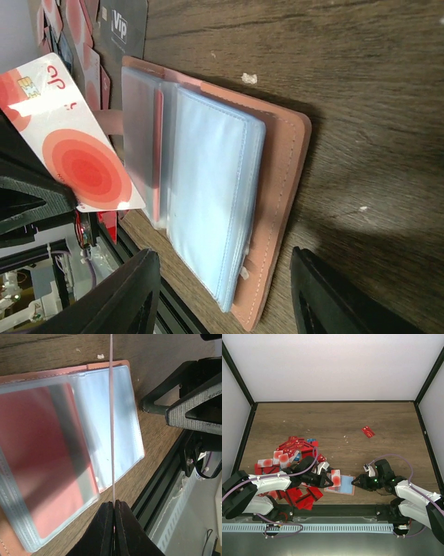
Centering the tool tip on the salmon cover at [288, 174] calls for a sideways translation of 0.9 inches to the right.
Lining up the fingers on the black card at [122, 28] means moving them 2.9 inches to the left and 3.1 inches up.
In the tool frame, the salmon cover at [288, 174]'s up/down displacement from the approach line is 1.2 inches up.
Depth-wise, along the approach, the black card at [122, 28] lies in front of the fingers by 5.6 inches.
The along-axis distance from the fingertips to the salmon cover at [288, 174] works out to 0.5 inches.
